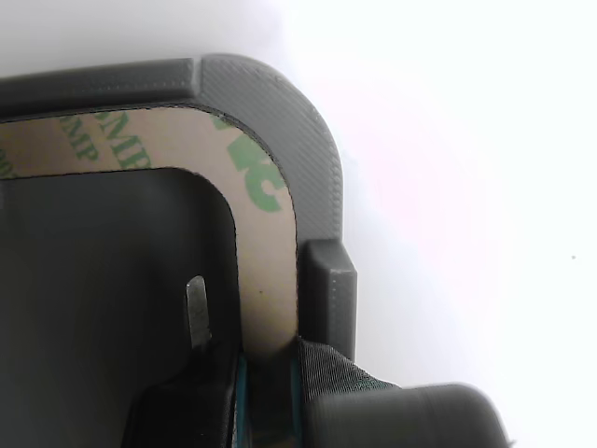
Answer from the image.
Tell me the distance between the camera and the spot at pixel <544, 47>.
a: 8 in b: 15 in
a: 8 in

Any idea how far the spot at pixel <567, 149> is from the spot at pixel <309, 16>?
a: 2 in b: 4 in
b: 4 in

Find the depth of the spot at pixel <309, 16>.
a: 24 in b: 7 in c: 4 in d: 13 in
b: 7 in

